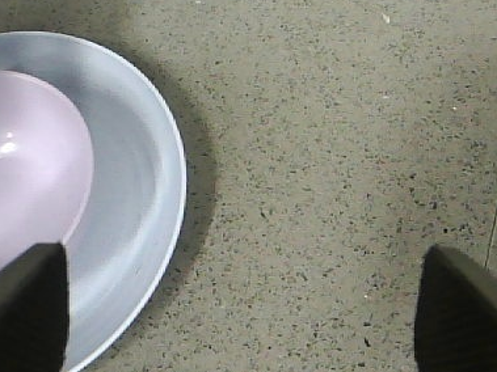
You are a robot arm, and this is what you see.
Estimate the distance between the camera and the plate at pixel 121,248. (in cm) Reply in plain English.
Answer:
Approximately 35.5cm.
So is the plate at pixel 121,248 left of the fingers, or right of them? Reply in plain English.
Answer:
For the plate at pixel 121,248, it's left.
